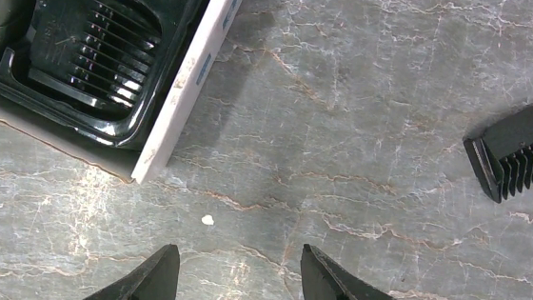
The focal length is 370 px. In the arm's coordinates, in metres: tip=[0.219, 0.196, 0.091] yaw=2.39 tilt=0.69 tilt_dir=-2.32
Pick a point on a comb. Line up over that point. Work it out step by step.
Comb: pixel (509, 153)
Where the gripper would land: (241, 212)
Error right in the image: about 0.155 m
Error up in the image: about 0.036 m
Image right, in the arm's axes = (cos(yaw), sin(yaw)) = (cos(2.39), sin(2.39)) = (-0.731, 0.683)
Image up, in the arm's axes = (-sin(yaw), cos(yaw)) = (-0.683, -0.731)
Move = error right * image right + error up * image up = 0.155 * (-0.731, 0.683) + 0.036 * (-0.683, -0.731) = (-0.138, 0.080) m
Goal = tip + move = (0.219, 0.196) + (-0.138, 0.080) = (0.081, 0.276) m
Length of the move = sqrt((-0.138)^2 + 0.080^2) = 0.160 m
Lined up already (within 0.02 m)? 0.160 >= 0.02, so no
